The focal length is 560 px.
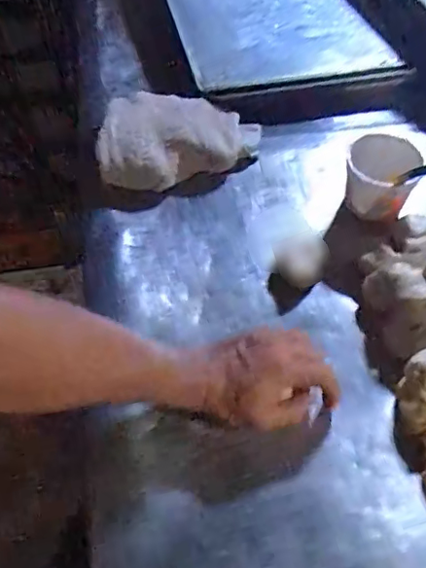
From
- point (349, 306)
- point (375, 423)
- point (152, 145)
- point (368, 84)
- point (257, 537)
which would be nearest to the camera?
point (257, 537)

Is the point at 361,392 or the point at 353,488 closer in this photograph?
the point at 353,488

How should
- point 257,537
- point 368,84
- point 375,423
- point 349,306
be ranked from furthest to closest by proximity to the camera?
1. point 368,84
2. point 349,306
3. point 375,423
4. point 257,537

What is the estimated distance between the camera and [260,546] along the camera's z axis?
1.535 ft

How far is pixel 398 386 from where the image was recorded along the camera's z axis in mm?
550

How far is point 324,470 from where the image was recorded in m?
0.511

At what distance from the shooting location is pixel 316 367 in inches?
20.70

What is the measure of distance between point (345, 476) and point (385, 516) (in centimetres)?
4.6

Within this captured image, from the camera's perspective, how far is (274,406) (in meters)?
0.511

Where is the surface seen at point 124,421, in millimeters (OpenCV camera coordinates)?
(-87, 134, 546)

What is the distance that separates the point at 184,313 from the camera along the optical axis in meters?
0.636

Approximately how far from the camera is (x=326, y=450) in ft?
1.709

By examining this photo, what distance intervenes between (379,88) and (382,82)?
1.0cm

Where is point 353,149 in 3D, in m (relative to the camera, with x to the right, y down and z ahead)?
(0.169, -0.162, 0.670)

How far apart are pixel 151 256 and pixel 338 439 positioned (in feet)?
0.992

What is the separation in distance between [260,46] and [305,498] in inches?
26.47

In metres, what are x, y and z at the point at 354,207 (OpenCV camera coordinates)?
(0.170, -0.092, 0.671)

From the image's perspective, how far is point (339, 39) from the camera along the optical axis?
86.3 cm

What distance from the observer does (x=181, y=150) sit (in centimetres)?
72.0

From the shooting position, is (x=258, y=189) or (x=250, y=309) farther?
(x=258, y=189)

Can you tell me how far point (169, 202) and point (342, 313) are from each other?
261 millimetres

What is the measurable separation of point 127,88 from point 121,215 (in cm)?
24.7

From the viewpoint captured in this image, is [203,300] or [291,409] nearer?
[291,409]
